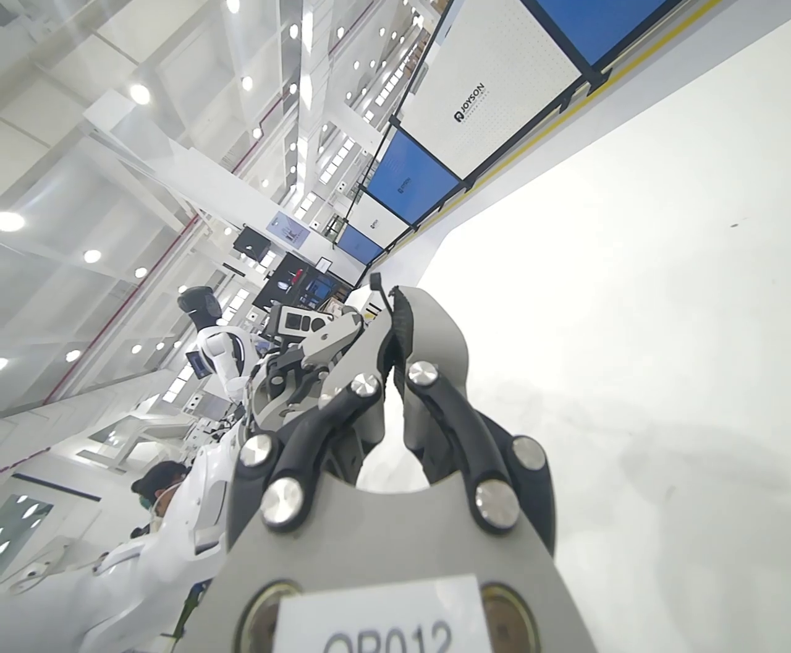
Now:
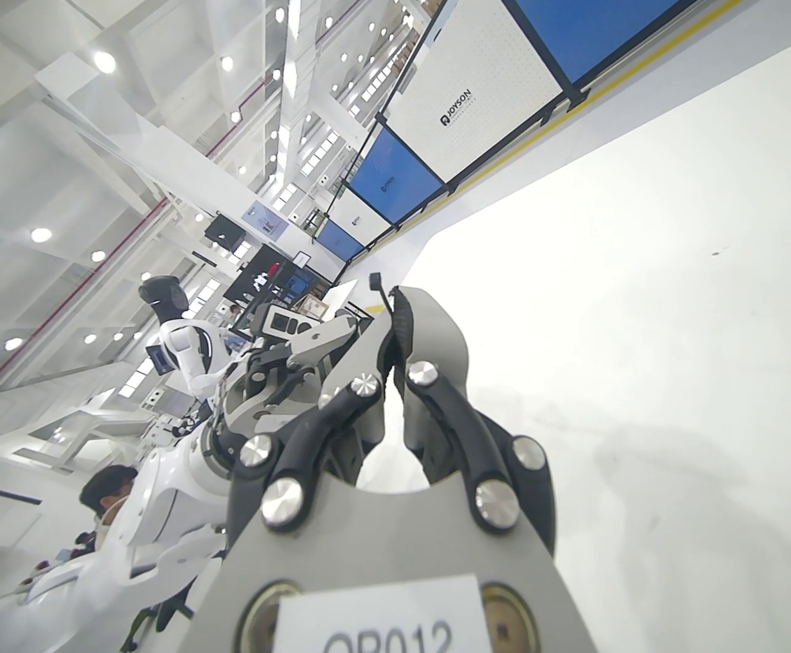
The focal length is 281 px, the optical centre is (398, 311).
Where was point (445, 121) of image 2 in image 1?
[459, 117]
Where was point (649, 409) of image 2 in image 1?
[667, 389]
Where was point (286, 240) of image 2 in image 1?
[308, 247]
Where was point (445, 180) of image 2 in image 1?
[461, 177]
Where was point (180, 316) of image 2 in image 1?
[215, 324]
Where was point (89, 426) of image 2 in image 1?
[139, 430]
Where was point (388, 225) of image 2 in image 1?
[406, 226]
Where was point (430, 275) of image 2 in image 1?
[445, 274]
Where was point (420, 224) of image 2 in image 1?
[438, 222]
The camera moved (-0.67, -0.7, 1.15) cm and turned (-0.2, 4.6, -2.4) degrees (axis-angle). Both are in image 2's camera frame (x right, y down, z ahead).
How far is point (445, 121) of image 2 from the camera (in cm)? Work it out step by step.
In image 1: (459, 117)
Lens distortion: small
Corrected for the turn = (459, 117) rotated by (0.2, -4.6, 2.4) degrees = (444, 121)
Shift in x = 444 − 445 = -1 px, too small to triangulate
Depth ≈ 243.8 cm
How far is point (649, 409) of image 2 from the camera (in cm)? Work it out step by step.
In image 1: (667, 389)
Lens distortion: small
Corrected for the turn = (667, 389) rotated by (0.2, -4.6, 2.4) degrees = (623, 393)
Shift in x = 623 − 649 = -26 px
Pixels from centre = 623 − 398 = 225 px
Depth = (focal length × move right − pixels from centre × move ahead) / shift = (281 × (-0.67) − 225 × 1.15) / (-26) = (-188.27 − 258.75) / (-26) = -447.02 / (-26) = 17.2 cm
